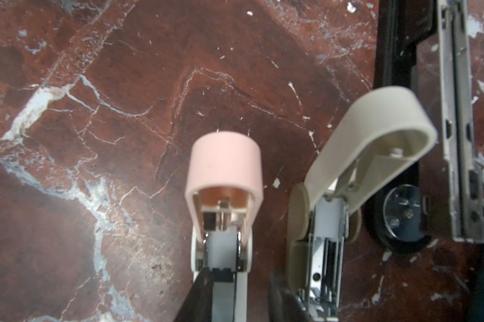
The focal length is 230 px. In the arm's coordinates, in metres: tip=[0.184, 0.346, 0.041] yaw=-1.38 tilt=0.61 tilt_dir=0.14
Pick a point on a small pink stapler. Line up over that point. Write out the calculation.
Small pink stapler: pixel (225, 168)
Spot straight below the gripper: (234, 267)
Offset right in the picture ≈ -0.003 m
Offset up in the picture ≈ 0.040 m
Picture right, in the arm's axes = (cos(yaw), sin(yaw)) = (cos(-1.38), sin(-1.38)) = (0.190, -0.982)
Picture up, in the arm's axes = (-sin(yaw), cos(yaw)) = (0.982, 0.190)
Move = offset right · picture right + offset up · picture up = -0.003 · (0.190, -0.982) + 0.040 · (0.982, 0.190) = (0.039, 0.011) m
Goal = tip + move = (0.184, 0.346) + (0.039, 0.011) = (0.223, 0.357) m
Distance to move = √(0.039² + 0.011²) = 0.041 m
Lined up already (within 0.02 m)? 0.041 ≥ 0.02, so no
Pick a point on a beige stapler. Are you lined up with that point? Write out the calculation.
Beige stapler: pixel (378, 125)
Spot straight below the gripper: (234, 267)
Offset right in the picture ≈ 0.042 m
Offset up in the picture ≈ 0.052 m
Picture right, in the arm's axes = (cos(yaw), sin(yaw)) = (cos(-1.38), sin(-1.38)) = (0.190, -0.982)
Picture up, in the arm's axes = (-sin(yaw), cos(yaw)) = (0.982, 0.190)
Move = offset right · picture right + offset up · picture up = 0.042 · (0.190, -0.982) + 0.052 · (0.982, 0.190) = (0.059, -0.031) m
Goal = tip + move = (0.184, 0.346) + (0.059, -0.031) = (0.243, 0.315) m
Distance to move = √(0.059² + (-0.031)²) = 0.067 m
Lined up (within 0.02 m)? 0.067 ≥ 0.02, so no
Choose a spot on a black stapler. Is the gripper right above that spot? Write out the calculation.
Black stapler: pixel (406, 13)
Spot straight below the gripper: (234, 267)
Offset right in the picture ≈ 0.100 m
Offset up in the picture ≈ 0.125 m
Picture right, in the arm's axes = (cos(yaw), sin(yaw)) = (cos(-1.38), sin(-1.38)) = (0.190, -0.982)
Picture up, in the arm's axes = (-sin(yaw), cos(yaw)) = (0.982, 0.190)
Move = offset right · picture right + offset up · picture up = 0.100 · (0.190, -0.982) + 0.125 · (0.982, 0.190) = (0.142, -0.074) m
Goal = tip + move = (0.184, 0.346) + (0.142, -0.074) = (0.326, 0.272) m
Distance to move = √(0.142² + (-0.074)²) = 0.160 m
Lined up (within 0.02 m)? 0.160 ≥ 0.02, so no
